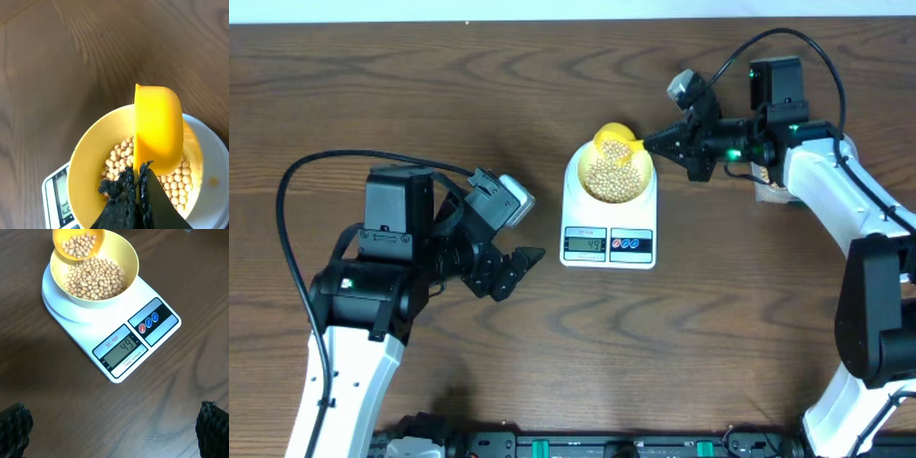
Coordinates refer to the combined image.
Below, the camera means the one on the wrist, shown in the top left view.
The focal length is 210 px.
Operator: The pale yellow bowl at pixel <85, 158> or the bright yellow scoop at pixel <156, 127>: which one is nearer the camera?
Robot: It looks like the bright yellow scoop is nearer.
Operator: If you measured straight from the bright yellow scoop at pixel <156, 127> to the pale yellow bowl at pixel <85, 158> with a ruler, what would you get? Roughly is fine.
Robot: Estimated: 10 cm.
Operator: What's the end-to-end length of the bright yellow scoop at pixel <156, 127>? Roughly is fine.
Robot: 6 cm, roughly.
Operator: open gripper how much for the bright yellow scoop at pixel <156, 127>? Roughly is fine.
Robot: Roughly 3 cm.
